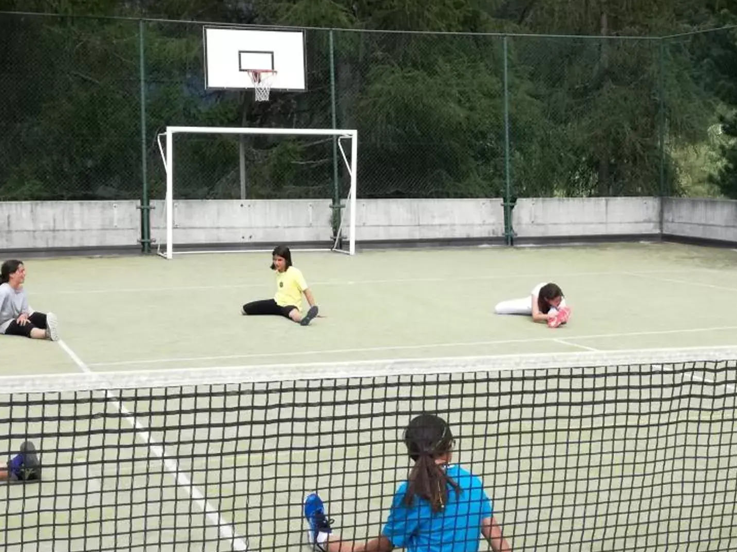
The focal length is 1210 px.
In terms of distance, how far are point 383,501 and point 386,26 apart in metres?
20.3

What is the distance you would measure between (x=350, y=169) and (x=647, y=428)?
14770 mm

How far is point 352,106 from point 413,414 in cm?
1733

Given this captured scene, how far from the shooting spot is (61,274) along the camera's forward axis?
16.1 meters

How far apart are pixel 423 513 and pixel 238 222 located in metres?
16.2

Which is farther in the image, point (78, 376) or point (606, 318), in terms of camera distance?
point (606, 318)

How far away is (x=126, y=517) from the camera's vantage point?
506 cm

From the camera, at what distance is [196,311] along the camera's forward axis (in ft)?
40.6

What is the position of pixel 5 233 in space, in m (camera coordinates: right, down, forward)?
(-5.62, -0.66, 18.80)

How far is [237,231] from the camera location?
20.1 metres

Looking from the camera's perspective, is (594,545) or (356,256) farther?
(356,256)

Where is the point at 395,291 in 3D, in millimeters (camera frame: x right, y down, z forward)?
(319, 172, 14142)

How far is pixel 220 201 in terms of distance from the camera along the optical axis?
2009 centimetres

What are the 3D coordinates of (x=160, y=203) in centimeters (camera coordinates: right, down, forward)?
(-335, -117, 1950)

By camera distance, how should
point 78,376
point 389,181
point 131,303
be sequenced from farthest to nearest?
1. point 389,181
2. point 131,303
3. point 78,376

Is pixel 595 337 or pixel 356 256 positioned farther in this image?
pixel 356 256

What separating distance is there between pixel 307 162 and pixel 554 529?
1621 cm

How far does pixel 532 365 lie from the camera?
457cm

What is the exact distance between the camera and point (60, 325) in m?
11.3

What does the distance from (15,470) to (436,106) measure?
16245mm

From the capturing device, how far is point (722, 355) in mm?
4508

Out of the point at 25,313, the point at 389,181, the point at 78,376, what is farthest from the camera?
the point at 389,181

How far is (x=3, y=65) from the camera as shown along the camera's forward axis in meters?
19.0
